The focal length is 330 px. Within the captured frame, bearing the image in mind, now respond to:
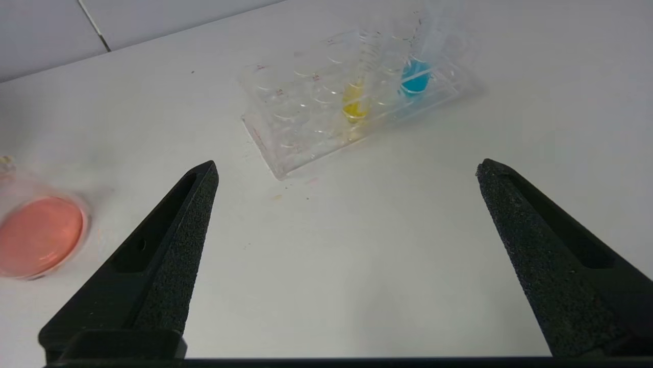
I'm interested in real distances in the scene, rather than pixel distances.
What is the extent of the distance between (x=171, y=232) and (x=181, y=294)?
0.055 ft

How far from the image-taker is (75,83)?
1.224ft

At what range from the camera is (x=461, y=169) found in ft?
1.13

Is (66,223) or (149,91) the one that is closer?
(66,223)

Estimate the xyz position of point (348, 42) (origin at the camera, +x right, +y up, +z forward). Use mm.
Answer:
(33, 183, 433)

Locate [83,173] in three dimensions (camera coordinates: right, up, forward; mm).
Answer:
(-235, 8, 319)

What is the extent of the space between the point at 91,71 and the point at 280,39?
0.23 meters

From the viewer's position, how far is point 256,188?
1.053 ft

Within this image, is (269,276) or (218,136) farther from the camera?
(218,136)

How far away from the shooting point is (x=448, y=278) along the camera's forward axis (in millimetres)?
287

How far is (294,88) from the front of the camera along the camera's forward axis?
387mm

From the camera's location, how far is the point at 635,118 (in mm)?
397

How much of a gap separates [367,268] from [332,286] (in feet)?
0.11

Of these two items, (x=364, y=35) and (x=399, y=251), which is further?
(x=364, y=35)

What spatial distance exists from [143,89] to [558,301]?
0.42 m

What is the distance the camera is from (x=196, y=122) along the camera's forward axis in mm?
356

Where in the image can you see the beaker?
(39, 236)

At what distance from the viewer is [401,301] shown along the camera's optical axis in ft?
0.90
